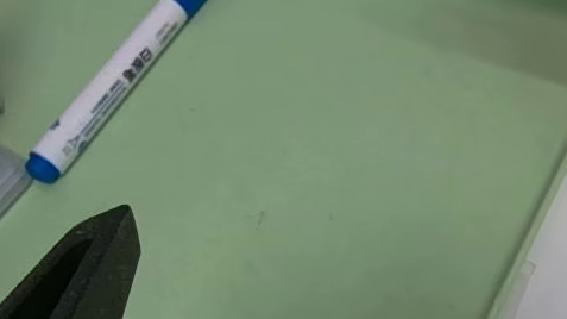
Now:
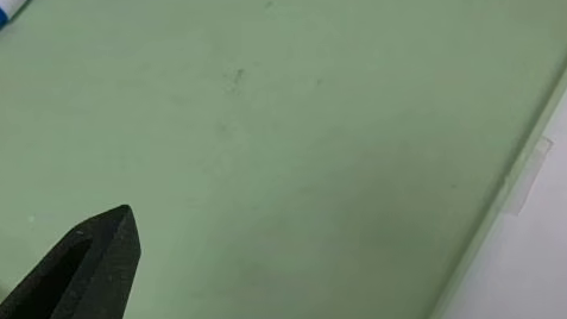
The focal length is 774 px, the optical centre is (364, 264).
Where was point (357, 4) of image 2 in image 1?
[360, 149]
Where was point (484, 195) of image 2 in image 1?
[477, 314]
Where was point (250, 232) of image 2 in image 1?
out of view
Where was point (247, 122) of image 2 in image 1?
[269, 256]
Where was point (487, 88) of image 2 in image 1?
[476, 219]
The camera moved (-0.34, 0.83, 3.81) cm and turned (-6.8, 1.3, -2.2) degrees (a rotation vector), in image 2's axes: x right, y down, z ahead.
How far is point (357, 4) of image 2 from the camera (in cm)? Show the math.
In image 1: (360, 149)
Lens distortion: small
Without the rotation = (360, 149) rotated by (6.8, -1.3, 2.2) degrees = (348, 53)
Shift in y = 53 - 4 = 49 px
Pixels from centre = 53 - 264 = -211 px
Depth = (focal length * move down - pixels from centre * move ahead) / shift = (774 * 0.83 - (-211) * 3.81) / 49 = (642.42 - (-803.91)) / 49 = 1446.33 / 49 = 29.5 cm
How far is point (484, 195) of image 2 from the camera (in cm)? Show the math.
In image 1: (477, 314)
Lens distortion: small
Without the rotation = (477, 314) rotated by (6.8, -1.3, 2.2) degrees = (459, 226)
Shift in y = 226 - 195 = 31 px
Pixels from centre = 226 - 264 = -38 px
Depth = (focal length * move down - pixels from centre * move ahead) / shift = (774 * 0.83 - (-38) * 3.81) / 31 = (642.42 - (-144.78)) / 31 = 787.2 / 31 = 25.4 cm
